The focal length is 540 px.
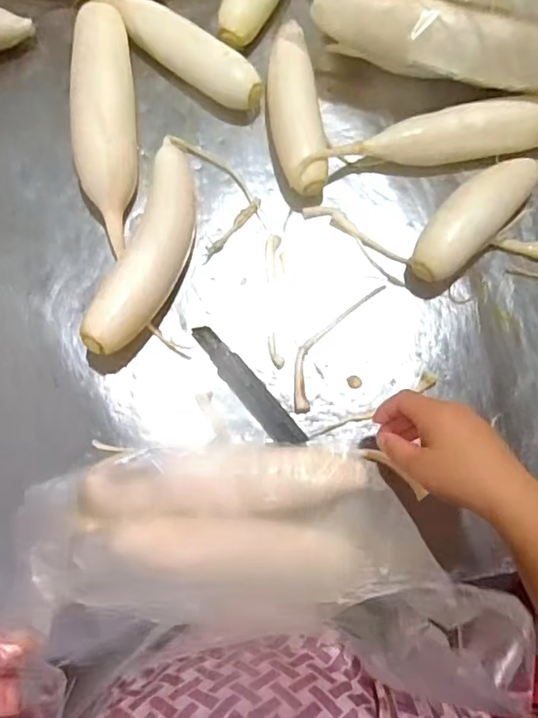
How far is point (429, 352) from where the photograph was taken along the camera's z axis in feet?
1.891

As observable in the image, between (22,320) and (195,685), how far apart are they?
402 mm

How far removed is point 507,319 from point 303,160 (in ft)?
0.919

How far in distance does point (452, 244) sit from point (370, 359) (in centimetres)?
14.4

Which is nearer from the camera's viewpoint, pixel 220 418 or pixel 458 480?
pixel 458 480

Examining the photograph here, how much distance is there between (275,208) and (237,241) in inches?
2.25

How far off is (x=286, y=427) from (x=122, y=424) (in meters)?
0.167

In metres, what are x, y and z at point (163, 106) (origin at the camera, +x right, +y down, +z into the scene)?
(-0.116, -0.280, 0.611)

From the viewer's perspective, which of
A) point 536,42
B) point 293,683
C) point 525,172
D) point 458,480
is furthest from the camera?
point 525,172

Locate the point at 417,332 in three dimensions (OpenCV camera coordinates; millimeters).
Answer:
(161, -28, 579)

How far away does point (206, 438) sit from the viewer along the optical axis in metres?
0.558

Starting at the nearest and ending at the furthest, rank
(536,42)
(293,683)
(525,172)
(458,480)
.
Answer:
(293,683) < (458,480) < (536,42) < (525,172)

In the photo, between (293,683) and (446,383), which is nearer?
(293,683)

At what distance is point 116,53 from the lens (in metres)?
0.575

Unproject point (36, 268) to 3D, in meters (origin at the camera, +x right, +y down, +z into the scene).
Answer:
(-0.244, -0.096, 0.584)

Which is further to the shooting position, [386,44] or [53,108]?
[53,108]

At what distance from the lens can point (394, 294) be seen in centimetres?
58.8

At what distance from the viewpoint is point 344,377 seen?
1.888 feet

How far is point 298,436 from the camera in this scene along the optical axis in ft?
1.783

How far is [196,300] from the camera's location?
589 millimetres

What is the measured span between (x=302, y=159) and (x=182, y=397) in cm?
27.5

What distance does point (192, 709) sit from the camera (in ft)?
1.030

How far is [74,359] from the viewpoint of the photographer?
0.565 metres
